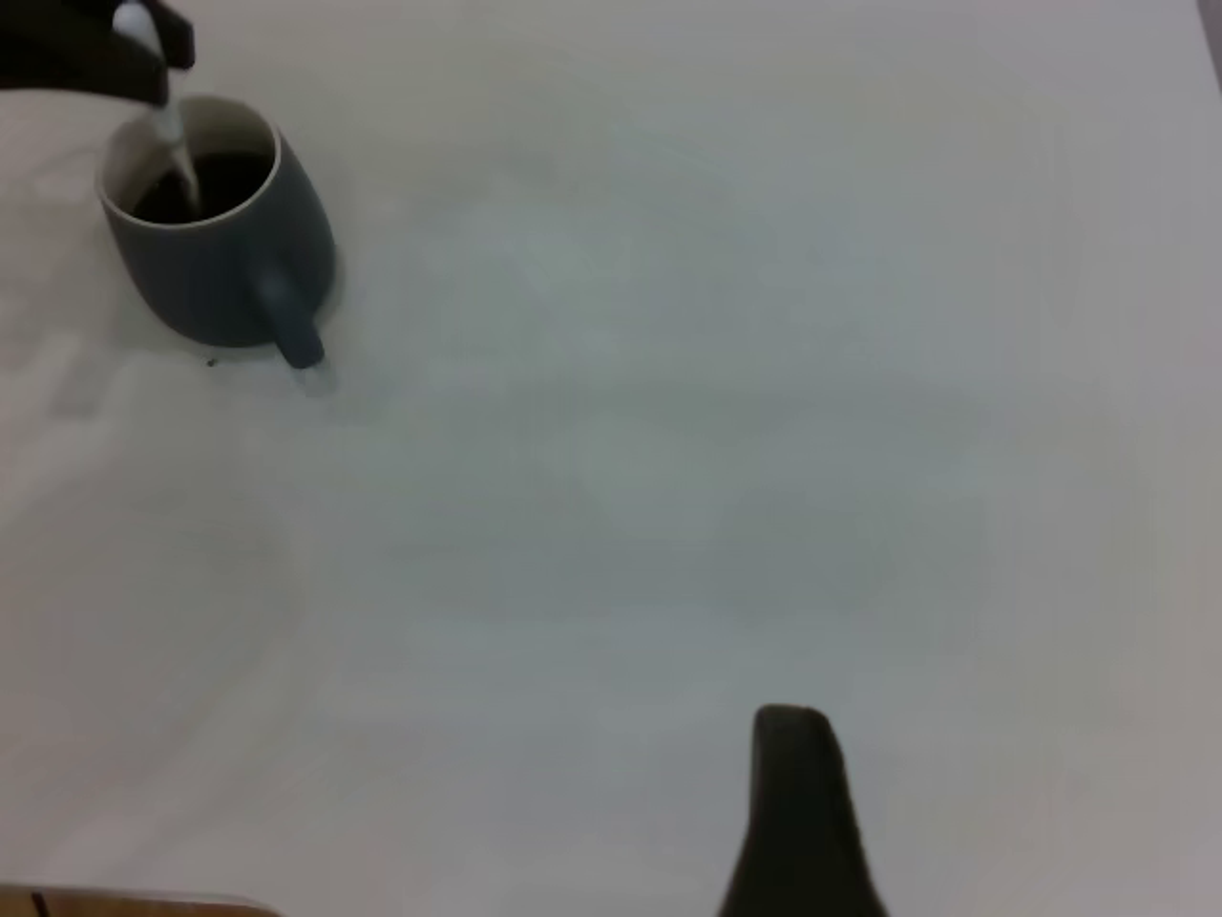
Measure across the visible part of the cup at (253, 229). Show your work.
True span ≈ 9.0 cm
Edge pixels: (134, 278), (319, 202)
Span in the image = √((319 − 134)² + (278 − 202)²) = 200 px
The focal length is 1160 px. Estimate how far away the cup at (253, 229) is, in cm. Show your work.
Distance = focal length × true span ÷ span in the image = 1160 × 9.0 ÷ 200 = 52.2 cm
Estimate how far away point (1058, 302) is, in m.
0.578
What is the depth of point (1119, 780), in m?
0.462
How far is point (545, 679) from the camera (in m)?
0.480
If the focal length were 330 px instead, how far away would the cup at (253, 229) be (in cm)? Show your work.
Distance = focal length × true span ÷ span in the image = 330 × 9.0 ÷ 200 = 14.8 cm
